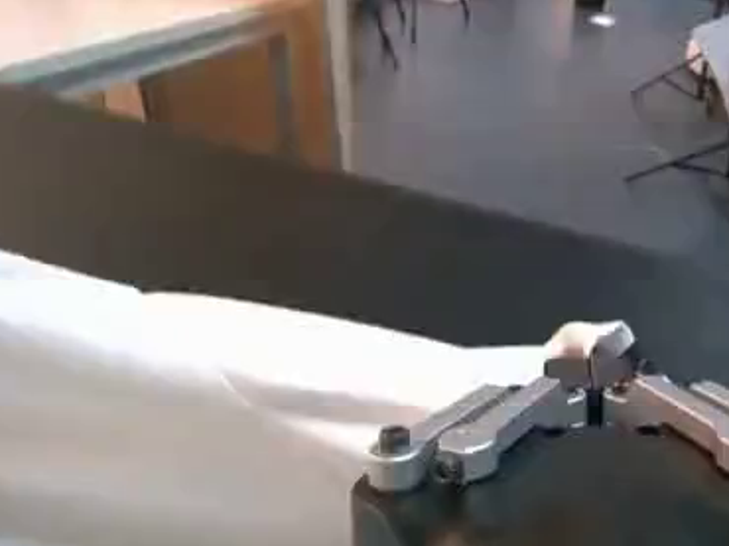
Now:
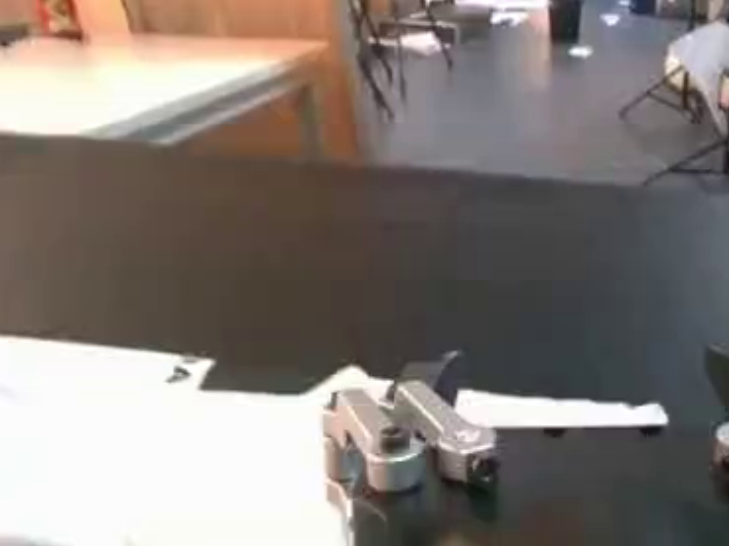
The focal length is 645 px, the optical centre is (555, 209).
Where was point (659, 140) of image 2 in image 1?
[667, 130]
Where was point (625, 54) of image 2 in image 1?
[648, 29]
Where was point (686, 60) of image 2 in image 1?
[707, 48]
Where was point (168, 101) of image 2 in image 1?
[100, 42]
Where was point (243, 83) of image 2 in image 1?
[198, 28]
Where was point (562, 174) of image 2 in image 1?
[561, 151]
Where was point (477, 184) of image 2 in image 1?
[407, 208]
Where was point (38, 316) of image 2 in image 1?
out of view
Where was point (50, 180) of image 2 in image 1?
out of view
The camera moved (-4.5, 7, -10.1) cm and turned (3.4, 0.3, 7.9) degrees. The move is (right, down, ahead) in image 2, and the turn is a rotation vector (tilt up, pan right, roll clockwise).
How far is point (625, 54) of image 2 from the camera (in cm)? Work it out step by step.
In image 1: (648, 29)
Lens distortion: small
Without the rotation = (648, 29) rotated by (-3.4, -0.3, -7.9) degrees = (621, 59)
Disparity in y = 59 − 54 = 5 px, too small to triangulate
Estimated depth ≈ 501.8 cm
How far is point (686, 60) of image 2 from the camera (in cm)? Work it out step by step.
In image 1: (707, 48)
Lens distortion: small
Without the rotation = (707, 48) rotated by (-3.4, -0.3, -7.9) degrees = (681, 69)
Disparity in y = 69 − 60 = 9 px, too small to triangulate
Estimated depth ≈ 325.0 cm
